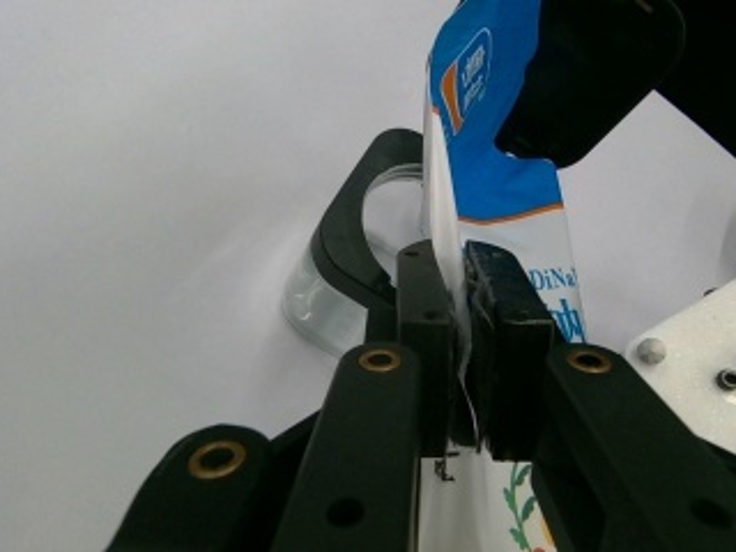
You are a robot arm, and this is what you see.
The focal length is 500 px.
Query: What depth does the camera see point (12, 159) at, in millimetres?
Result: It's 229 mm away.
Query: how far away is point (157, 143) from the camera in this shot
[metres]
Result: Depth: 0.254 m.
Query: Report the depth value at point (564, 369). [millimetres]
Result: It's about 70 mm away.
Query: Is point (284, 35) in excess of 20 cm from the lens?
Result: Yes.
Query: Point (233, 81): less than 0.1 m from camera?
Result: No.
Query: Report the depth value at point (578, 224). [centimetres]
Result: Estimated at 32.8 cm.
